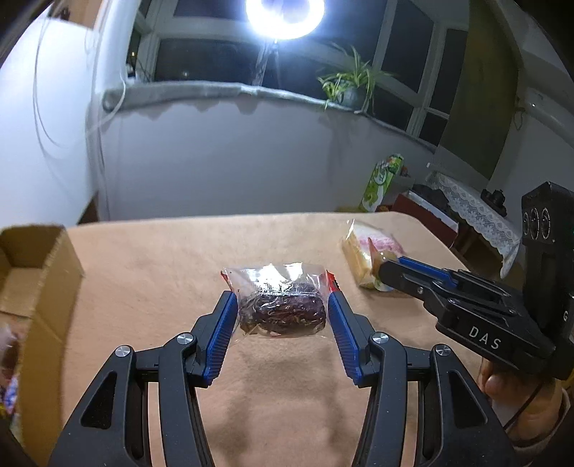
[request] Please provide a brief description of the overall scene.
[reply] A black gripper holds a clear packet with dark brown contents above a pale tabletop, while another black gripper is held by a hand at the right. Another packet rests on the table, and an open box stands at the left. Behind the table are a low grey wall, dark windows, a plant and a bright ring-shaped light.
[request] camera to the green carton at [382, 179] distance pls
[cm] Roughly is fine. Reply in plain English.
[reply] I'd estimate 89 cm.
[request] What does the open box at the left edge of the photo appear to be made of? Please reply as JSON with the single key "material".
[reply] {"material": "cardboard"}
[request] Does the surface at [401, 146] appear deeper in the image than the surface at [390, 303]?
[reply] Yep
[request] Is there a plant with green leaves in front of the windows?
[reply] Yes, a plant with green leaves stands in front of the windows.
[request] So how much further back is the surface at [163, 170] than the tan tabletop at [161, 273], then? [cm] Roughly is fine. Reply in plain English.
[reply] That's about 38 cm.
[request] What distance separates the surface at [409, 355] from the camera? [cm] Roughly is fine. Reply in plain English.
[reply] About 7 cm.
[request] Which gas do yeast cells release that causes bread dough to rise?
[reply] Yeast cells release carbon dioxide, which causes bread dough to rise.
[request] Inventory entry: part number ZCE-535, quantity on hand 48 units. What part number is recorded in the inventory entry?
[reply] The recorded part number is ZCE-535.
